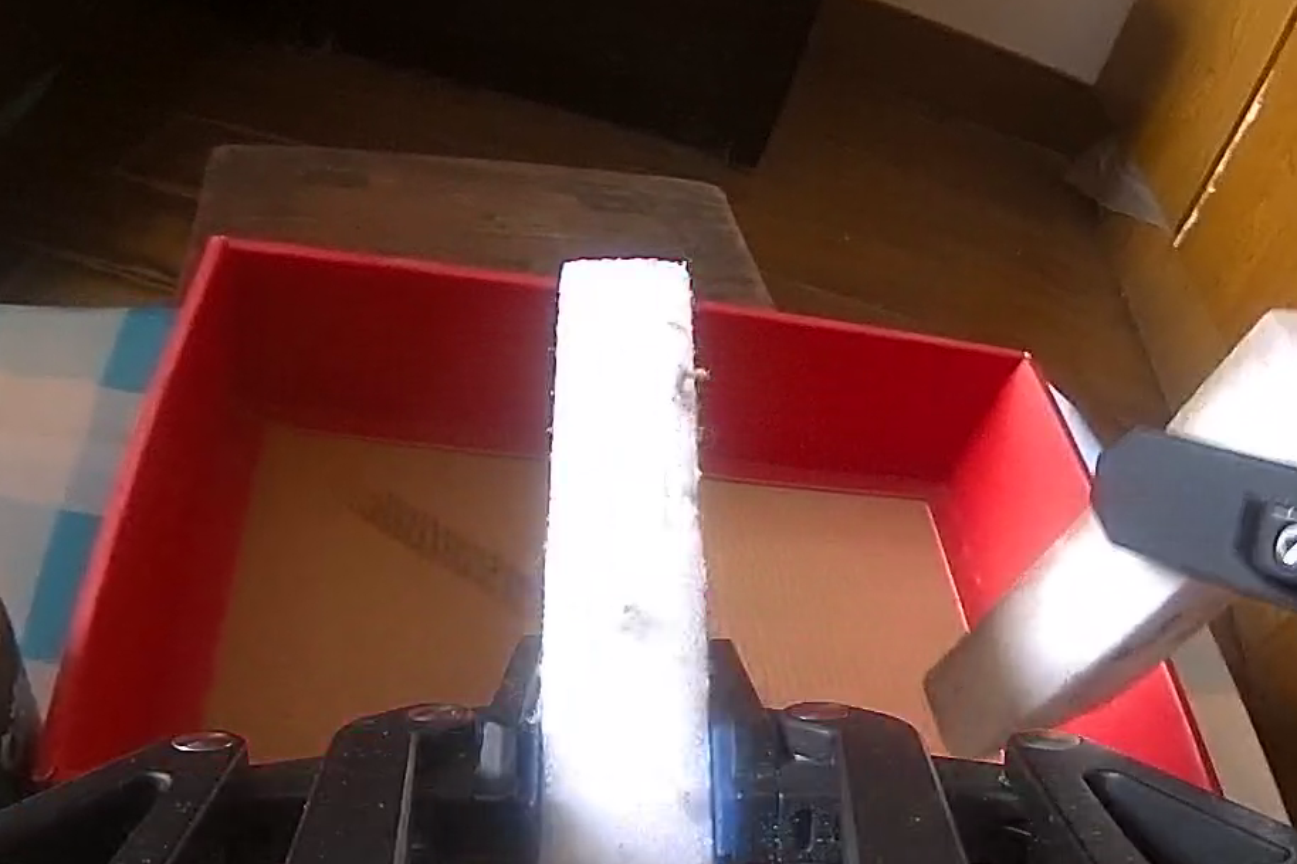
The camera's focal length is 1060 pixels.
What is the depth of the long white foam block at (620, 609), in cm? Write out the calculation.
True size ≈ 1.9 cm
Endpoints: (540, 610), (708, 609)
Apparent size = sqrt((708 - 540)^2 + (610 - 609)^2) = 168 px
Distance = focal length * true size / apparent size = 1060 * 1.9 / 168 = 12.0 cm
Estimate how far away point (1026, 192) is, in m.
1.252
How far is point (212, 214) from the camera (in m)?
0.445
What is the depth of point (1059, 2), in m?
1.265
